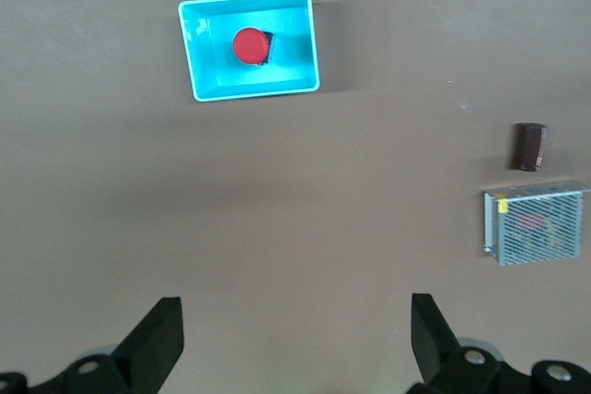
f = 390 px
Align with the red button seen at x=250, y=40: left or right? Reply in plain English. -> Looks like left.
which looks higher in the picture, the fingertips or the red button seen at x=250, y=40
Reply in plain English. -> In the picture, the red button seen at x=250, y=40 appears higher than the fingertips.
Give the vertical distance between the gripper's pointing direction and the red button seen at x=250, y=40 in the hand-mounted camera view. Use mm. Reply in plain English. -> I'd say 167 mm up.
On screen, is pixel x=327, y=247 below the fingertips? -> No.
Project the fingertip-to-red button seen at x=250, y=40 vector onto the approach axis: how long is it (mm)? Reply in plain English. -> Around 275 mm forward.
